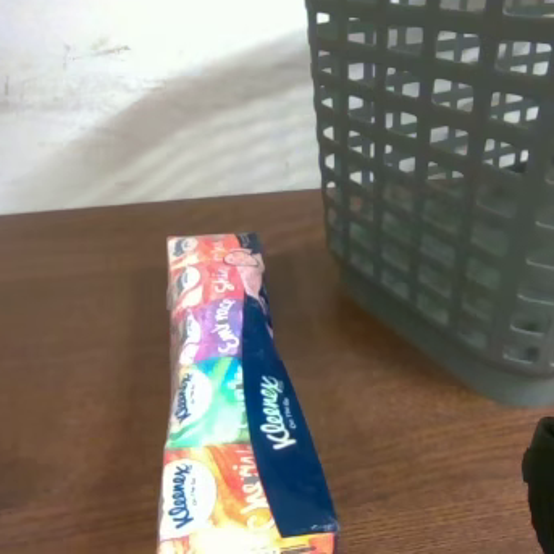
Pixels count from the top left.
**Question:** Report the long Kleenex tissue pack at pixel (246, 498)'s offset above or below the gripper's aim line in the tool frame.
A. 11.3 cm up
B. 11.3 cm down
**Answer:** B. 11.3 cm down

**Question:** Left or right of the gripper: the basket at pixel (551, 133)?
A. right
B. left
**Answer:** A. right

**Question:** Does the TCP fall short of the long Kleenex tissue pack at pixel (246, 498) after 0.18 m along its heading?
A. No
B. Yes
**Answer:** A. No

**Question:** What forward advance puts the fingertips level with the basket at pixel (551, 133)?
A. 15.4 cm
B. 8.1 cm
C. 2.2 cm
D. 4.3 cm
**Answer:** A. 15.4 cm

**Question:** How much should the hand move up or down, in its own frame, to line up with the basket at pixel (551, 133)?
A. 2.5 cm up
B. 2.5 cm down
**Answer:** A. 2.5 cm up

